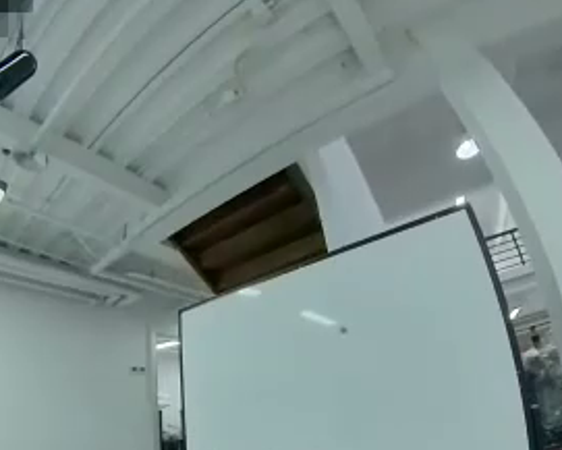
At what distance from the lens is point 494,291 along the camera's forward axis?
29.06 inches

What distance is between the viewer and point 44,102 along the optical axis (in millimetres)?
1496

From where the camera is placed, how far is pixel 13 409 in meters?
1.800

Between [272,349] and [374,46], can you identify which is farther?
[374,46]

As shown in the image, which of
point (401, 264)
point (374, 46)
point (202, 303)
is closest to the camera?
point (401, 264)

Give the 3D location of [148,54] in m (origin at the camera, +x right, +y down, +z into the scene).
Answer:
(-0.630, -0.888, 1.475)

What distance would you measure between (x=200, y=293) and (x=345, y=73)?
2629mm

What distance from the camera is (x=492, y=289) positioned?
0.742 m

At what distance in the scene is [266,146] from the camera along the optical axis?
1.834 metres

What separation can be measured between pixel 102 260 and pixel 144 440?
7.031ft

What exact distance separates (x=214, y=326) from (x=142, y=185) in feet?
4.491

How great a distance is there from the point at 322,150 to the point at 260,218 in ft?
2.470

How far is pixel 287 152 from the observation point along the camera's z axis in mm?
1896

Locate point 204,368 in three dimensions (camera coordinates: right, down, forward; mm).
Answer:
(-296, 554, 1106)

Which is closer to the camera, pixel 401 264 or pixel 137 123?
pixel 401 264

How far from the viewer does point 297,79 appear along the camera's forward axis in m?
1.791

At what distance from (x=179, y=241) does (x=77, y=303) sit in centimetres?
149.9

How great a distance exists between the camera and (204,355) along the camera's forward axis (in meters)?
1.132

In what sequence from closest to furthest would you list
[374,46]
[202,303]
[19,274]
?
[202,303] → [374,46] → [19,274]

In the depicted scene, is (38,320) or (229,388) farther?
(38,320)

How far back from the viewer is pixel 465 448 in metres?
0.600

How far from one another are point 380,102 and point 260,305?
4.103 feet

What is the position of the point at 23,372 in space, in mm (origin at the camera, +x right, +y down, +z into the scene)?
(-2342, 1232, 2049)
